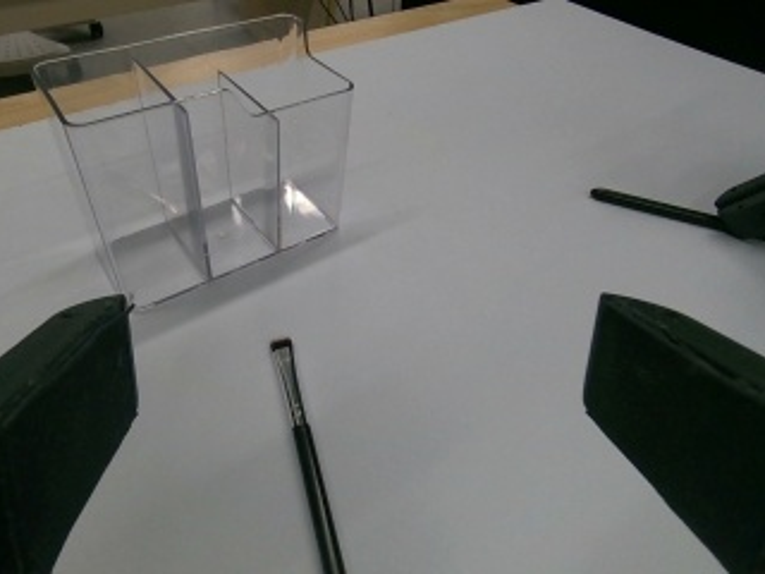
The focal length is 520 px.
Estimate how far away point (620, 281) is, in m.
0.279
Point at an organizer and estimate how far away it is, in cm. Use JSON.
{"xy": [202, 113], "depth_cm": 20.2}
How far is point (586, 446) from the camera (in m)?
0.212
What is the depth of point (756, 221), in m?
0.290
